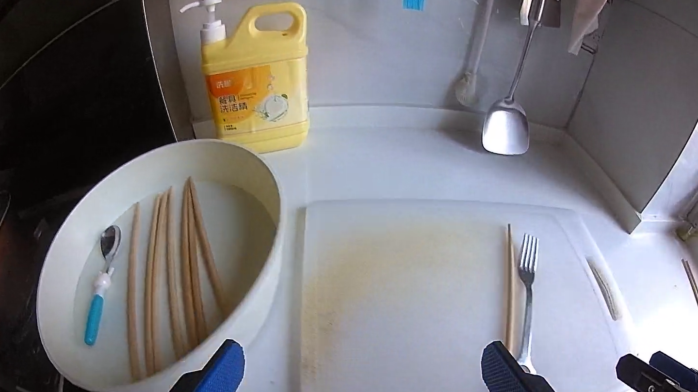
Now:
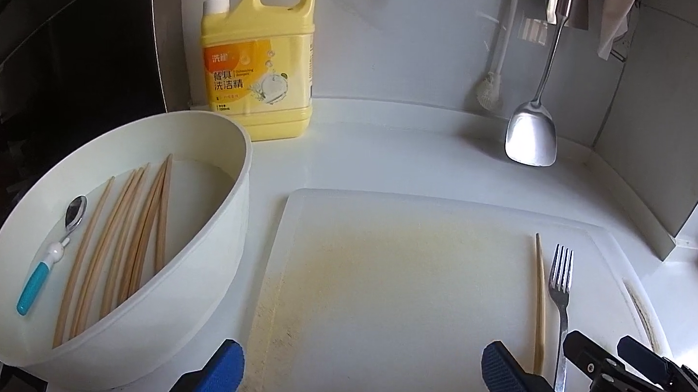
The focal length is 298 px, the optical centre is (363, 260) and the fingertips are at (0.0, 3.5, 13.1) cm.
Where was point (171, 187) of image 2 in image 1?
[202, 208]
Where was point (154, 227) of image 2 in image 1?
[198, 247]
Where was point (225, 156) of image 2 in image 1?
[246, 179]
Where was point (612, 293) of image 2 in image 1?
[575, 269]
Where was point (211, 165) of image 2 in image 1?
[233, 186]
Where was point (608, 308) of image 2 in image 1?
[571, 283]
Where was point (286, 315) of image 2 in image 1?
[325, 309]
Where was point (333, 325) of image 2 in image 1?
[361, 313]
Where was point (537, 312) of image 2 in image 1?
[508, 291]
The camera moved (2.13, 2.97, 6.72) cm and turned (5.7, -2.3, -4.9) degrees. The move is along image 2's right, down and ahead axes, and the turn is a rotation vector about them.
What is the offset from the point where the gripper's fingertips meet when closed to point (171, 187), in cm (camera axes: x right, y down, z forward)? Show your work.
Match in image 1: (202, 208)
Lens distortion: too large to triangulate
Estimated depth ≈ 24.0 cm
Right of the camera ≈ -18.6 cm
Down from the camera ≈ -7.0 cm
Offset = (right, down, depth) - fingertips = (-18.6, -7.0, 24.0) - (0.0, 3.5, 13.1) = (-18.6, -10.5, 10.9) cm
Between the fingers? no
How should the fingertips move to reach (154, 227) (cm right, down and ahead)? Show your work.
Match in image 1: (198, 247)
Lens distortion: too large to triangulate
Estimated depth ≈ 20.3 cm
Right of the camera ≈ -17.4 cm
Down from the camera ≈ -2.7 cm
Offset = (right, down, depth) - fingertips = (-17.4, -2.7, 20.3) - (0.0, 3.5, 13.1) = (-17.4, -6.2, 7.2) cm
Between the fingers? no
